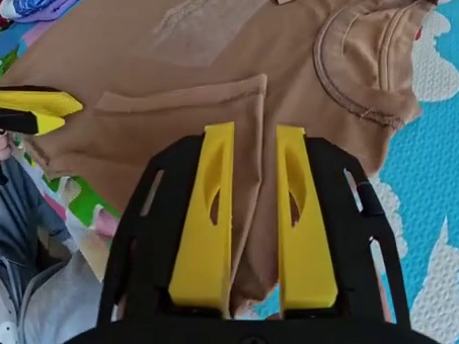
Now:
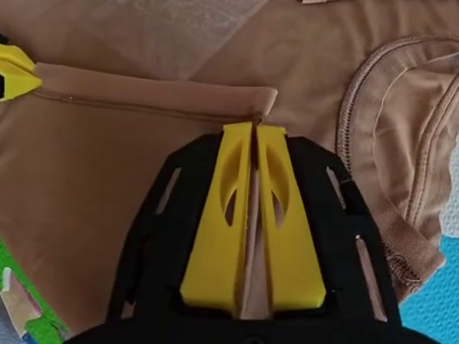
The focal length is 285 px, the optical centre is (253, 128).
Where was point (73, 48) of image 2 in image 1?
[136, 69]
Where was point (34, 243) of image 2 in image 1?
[119, 176]
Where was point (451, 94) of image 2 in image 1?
[398, 17]
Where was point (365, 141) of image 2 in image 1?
[336, 60]
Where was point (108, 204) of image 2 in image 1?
[171, 135]
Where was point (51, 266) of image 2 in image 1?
[130, 186]
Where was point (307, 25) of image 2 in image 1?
[284, 14]
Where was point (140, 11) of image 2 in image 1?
[176, 39]
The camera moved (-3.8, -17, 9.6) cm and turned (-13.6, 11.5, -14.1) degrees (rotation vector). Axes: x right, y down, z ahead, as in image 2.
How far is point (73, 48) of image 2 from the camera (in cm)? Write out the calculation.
Same point in image 1: (136, 69)
Lens distortion: too large to triangulate
Depth by eye ≈ 28.3 cm
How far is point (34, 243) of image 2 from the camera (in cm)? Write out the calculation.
Same point in image 1: (119, 176)
Lens distortion: too large to triangulate
Depth by eye ≈ 19.9 cm
